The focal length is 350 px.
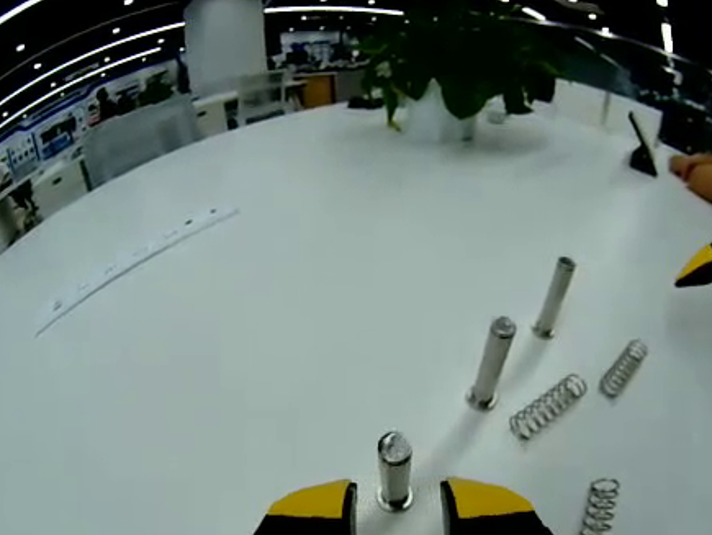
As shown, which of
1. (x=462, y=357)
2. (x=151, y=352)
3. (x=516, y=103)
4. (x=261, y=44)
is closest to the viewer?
(x=462, y=357)

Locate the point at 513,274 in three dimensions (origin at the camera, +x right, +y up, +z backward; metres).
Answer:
(0.130, -0.003, -0.269)

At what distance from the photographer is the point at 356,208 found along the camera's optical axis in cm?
38.4

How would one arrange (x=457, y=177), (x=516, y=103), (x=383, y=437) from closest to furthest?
(x=383, y=437), (x=457, y=177), (x=516, y=103)

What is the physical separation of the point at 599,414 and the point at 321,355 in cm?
17.7

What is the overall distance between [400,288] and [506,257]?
10.6cm

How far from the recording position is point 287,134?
0.756 metres

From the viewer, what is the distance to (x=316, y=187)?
449 mm

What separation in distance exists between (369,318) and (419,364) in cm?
5.2

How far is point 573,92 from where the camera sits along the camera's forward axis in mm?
1052

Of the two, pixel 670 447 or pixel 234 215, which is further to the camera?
pixel 234 215

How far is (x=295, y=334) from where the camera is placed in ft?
0.757

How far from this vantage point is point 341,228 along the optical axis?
0.349 m

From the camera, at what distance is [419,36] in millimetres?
486

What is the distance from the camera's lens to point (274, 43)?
15.836 ft

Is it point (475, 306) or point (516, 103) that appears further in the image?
point (516, 103)

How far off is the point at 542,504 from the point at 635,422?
86mm

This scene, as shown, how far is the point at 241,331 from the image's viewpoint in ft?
0.780

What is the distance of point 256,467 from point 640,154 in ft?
3.287

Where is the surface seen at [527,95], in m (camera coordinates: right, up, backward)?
(0.320, 0.352, -0.564)

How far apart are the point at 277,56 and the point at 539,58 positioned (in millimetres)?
5769

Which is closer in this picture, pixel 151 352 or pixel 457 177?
pixel 151 352

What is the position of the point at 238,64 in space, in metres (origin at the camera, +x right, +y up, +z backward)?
(-1.817, 3.102, -4.392)
